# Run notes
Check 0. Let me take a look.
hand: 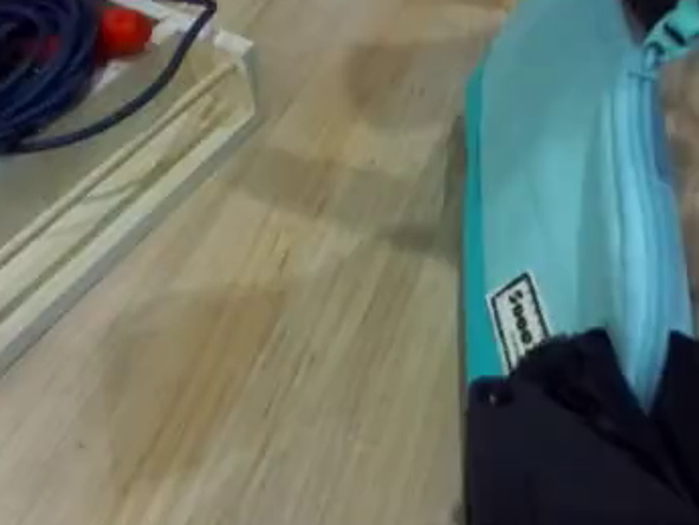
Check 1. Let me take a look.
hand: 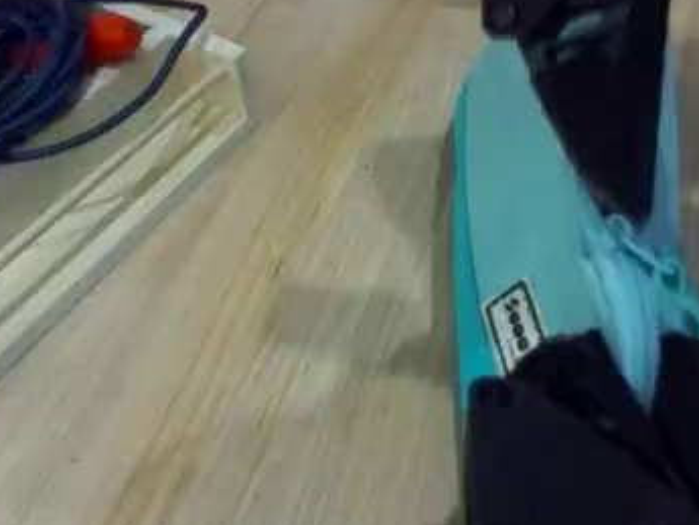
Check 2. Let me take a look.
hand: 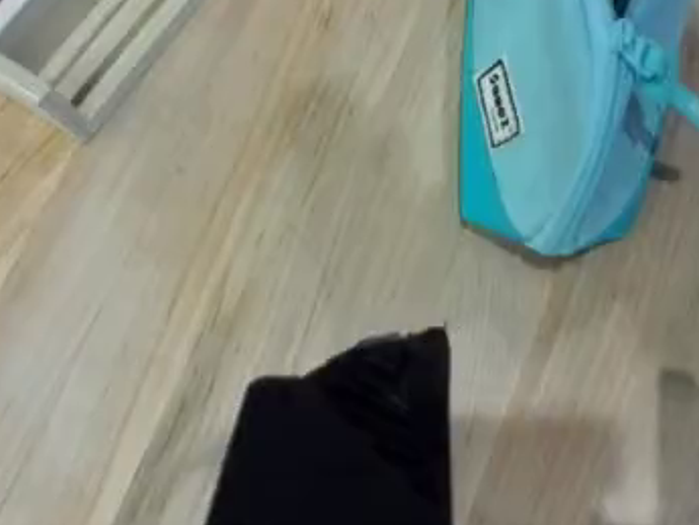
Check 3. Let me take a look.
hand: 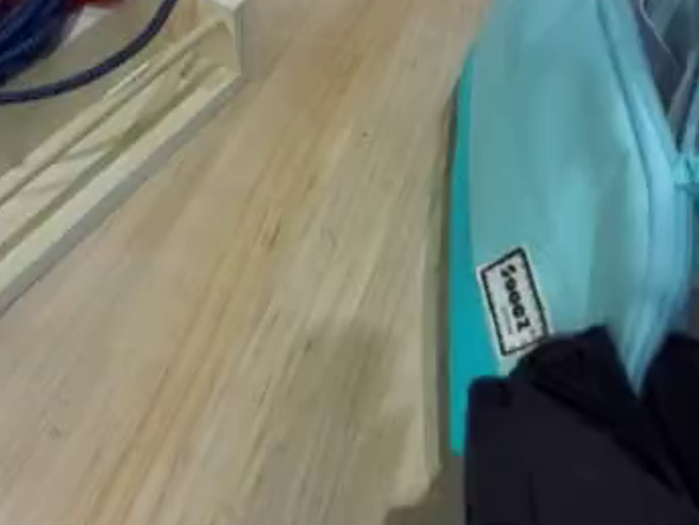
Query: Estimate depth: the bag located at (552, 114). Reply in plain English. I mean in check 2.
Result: From the lens, the bag located at (552, 114) is about 268 millimeters away.
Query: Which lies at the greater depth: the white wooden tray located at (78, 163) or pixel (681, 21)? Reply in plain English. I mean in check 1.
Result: Looking at the white wooden tray located at (78, 163) and pixel (681, 21), the one further back is pixel (681, 21).
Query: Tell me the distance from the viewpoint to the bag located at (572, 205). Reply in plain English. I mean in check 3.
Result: The camera's distance to the bag located at (572, 205) comes out to 214 millimeters.
